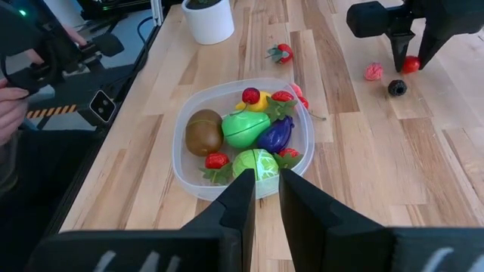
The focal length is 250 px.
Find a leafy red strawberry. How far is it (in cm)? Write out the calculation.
Position in the image: (281, 54)
Edges: (268, 53), (293, 53)
Size in pixels = 293 - 268 = 25 px
Real size ≈ 4.2 cm
Distance = focal length × real size / size in pixels = 250 × 4.2 / 25 = 42.0 cm
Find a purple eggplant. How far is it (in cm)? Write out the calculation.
Position in the image: (273, 140)
Edges: (269, 127), (286, 145)
Size in pixels = √((286 - 269)² + (145 - 127)²) = 25 px
Real size ≈ 2.9 cm
Distance = focal length × real size / size in pixels = 250 × 2.9 / 25 = 29.0 cm
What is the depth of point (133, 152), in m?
0.377
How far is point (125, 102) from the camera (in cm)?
45.4
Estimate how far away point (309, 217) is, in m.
0.068
